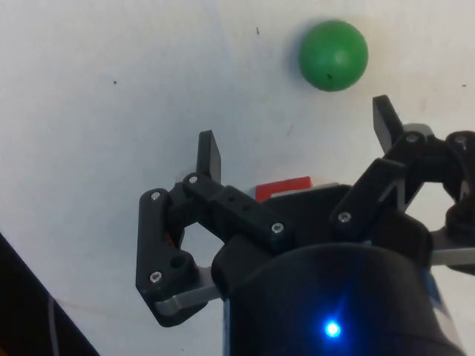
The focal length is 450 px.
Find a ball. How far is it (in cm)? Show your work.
Pixel: (333, 55)
Edge pixels: (333, 20), (333, 91)
Size in pixels = 91 − 20 = 71 px
True size ≈ 4.3 cm
Distance from the camera = focal length × true size / size in pixels = 450 × 4.3 / 71 = 27.3 cm
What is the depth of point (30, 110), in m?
0.361
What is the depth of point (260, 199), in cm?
38.8
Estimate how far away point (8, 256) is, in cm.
49.8
